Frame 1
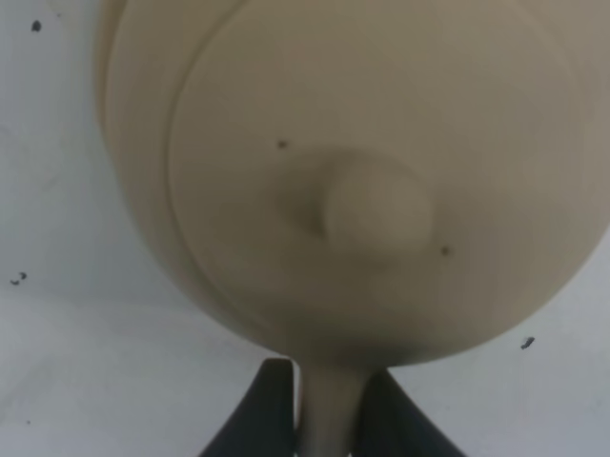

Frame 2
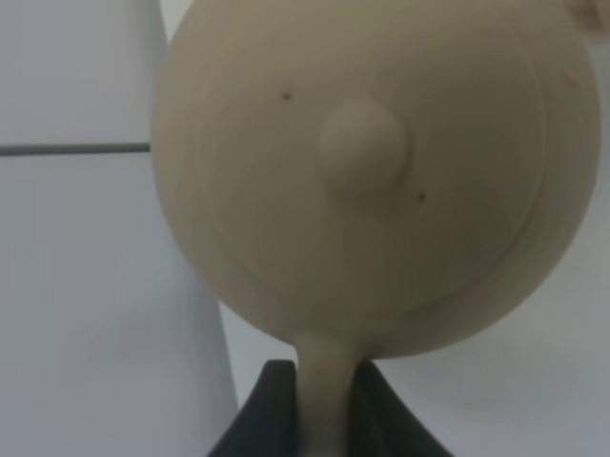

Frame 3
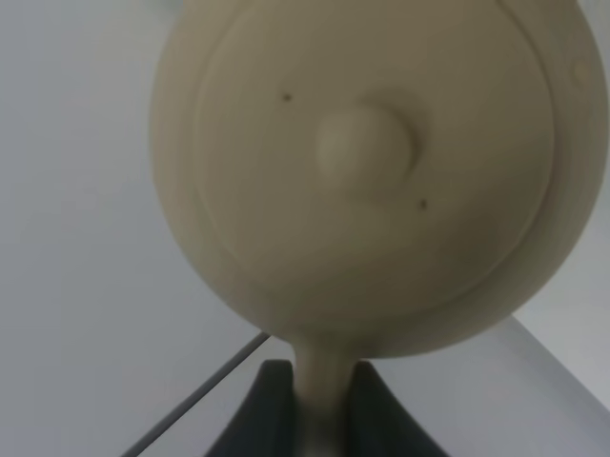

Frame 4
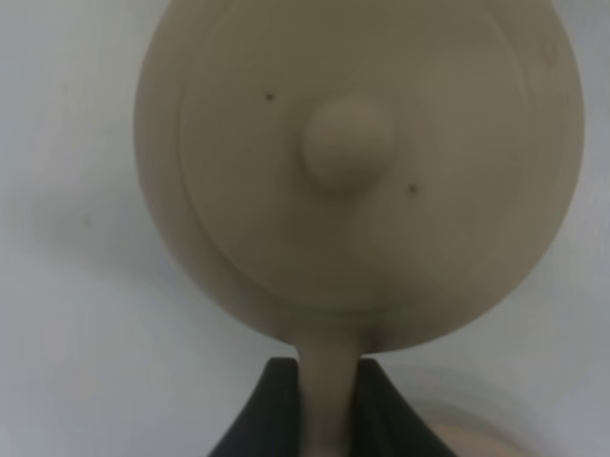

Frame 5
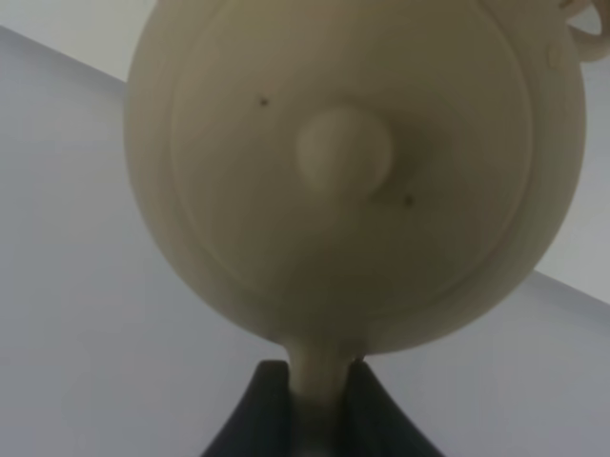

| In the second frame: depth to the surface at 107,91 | 264 millimeters |
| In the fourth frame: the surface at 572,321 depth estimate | 185 millimeters |
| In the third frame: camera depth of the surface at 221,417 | 284 millimeters |
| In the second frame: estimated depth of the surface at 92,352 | 236 millimeters |
